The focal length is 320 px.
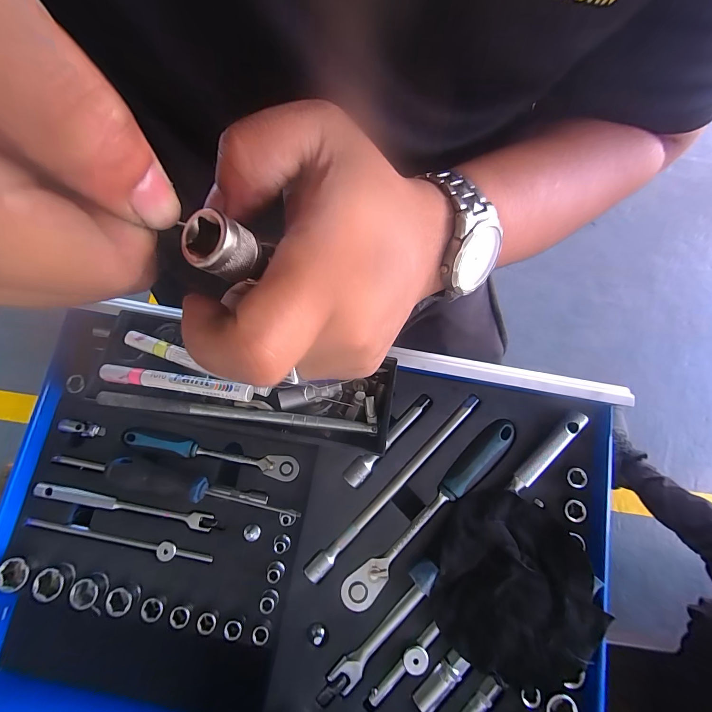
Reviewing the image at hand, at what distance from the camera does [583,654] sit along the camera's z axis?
11.25 inches

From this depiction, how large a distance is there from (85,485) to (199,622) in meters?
0.179

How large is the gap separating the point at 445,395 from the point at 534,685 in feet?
0.867

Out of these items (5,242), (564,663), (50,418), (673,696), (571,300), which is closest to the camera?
(5,242)

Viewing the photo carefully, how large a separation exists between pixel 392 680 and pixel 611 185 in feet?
1.450

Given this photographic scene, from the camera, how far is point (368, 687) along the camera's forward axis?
298mm

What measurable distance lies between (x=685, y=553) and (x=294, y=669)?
142.5 cm

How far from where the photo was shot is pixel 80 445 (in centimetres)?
34.3

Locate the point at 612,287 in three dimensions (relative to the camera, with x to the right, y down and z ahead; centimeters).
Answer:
(108.0, -28.7, 135.9)

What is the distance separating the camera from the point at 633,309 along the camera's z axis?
129.7cm

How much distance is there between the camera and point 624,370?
1.219 m

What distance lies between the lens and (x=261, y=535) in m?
0.326

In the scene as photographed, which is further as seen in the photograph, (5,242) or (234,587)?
(234,587)

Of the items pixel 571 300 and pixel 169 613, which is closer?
pixel 169 613

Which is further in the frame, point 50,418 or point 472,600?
point 50,418

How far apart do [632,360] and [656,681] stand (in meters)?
0.970

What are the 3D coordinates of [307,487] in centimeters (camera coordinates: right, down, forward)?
(-5.0, 13.5, 33.1)

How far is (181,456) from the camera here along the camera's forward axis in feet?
1.109

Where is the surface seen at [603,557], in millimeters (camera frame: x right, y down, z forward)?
(230, 188, 301)

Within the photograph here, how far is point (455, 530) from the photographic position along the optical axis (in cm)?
31.5

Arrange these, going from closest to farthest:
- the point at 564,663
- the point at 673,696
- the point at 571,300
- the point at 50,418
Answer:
the point at 564,663, the point at 50,418, the point at 673,696, the point at 571,300

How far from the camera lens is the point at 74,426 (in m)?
0.345

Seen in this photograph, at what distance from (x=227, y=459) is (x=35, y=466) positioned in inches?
7.80
